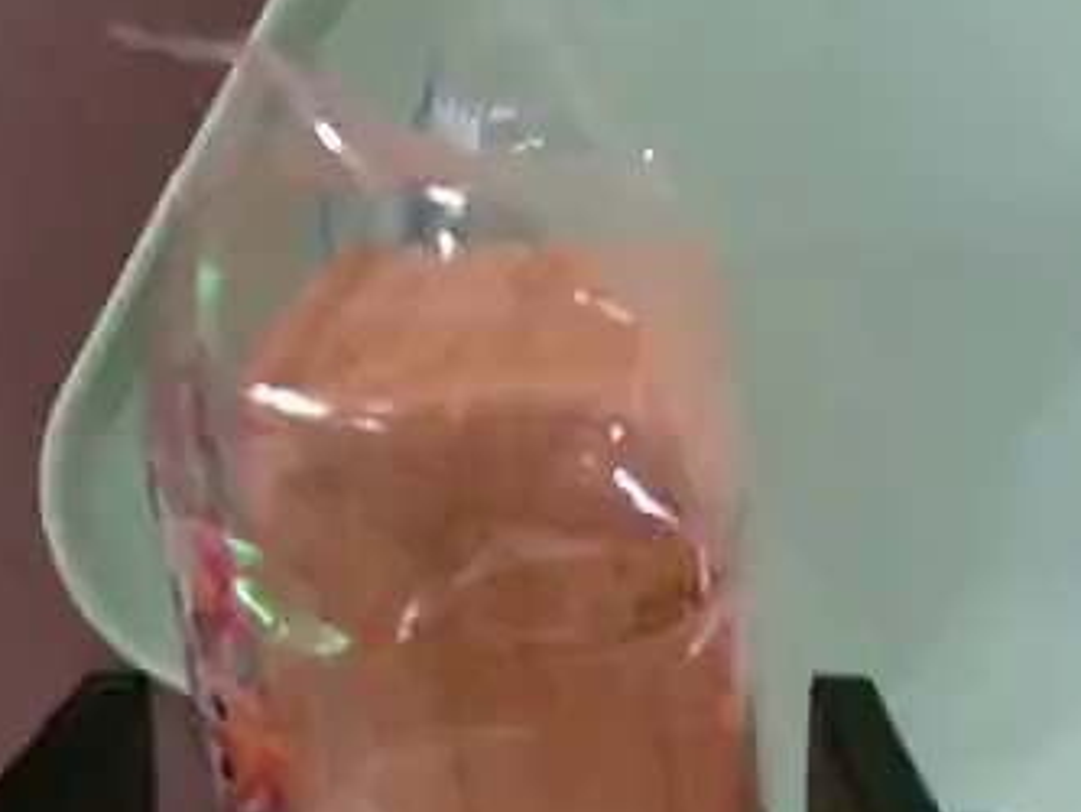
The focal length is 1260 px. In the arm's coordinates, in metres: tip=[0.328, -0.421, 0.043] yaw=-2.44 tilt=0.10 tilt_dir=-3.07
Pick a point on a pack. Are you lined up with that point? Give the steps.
Pack: pixel (469, 621)
Spot straight below the gripper: (487, 705)
Offset right in the image: about -0.002 m
Offset up in the image: about 0.021 m
Image right, in the arm's axes = (cos(yaw), sin(yaw)) = (cos(-2.44), sin(-2.44)) = (-0.764, -0.645)
Image up, in the arm's axes = (-sin(yaw), cos(yaw)) = (0.645, -0.764)
Move = offset right * image right + offset up * image up = -0.002 * (-0.764, -0.645) + 0.021 * (0.645, -0.764) = (0.015, -0.015) m
New position = tip + move = (0.328, -0.421) + (0.015, -0.015) = (0.343, -0.436) m
Distance to move = sqrt(0.015^2 + (-0.015)^2) = 0.021 m
Lined up (within 0.02 m)? 0.021 >= 0.02, so no
